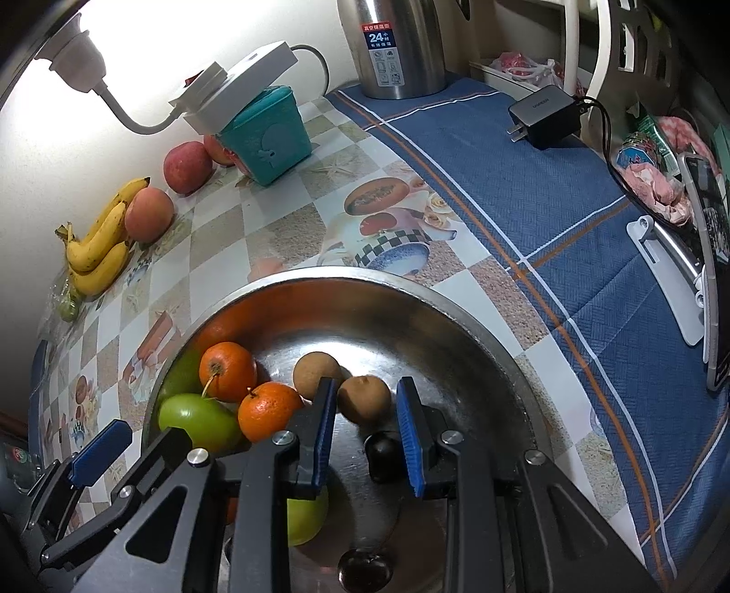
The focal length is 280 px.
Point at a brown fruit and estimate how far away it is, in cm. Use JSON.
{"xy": [365, 402], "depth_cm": 12.5}
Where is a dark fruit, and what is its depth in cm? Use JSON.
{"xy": [383, 451], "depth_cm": 11.4}
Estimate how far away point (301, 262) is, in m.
0.195
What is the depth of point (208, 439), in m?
0.131
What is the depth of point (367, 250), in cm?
18.6
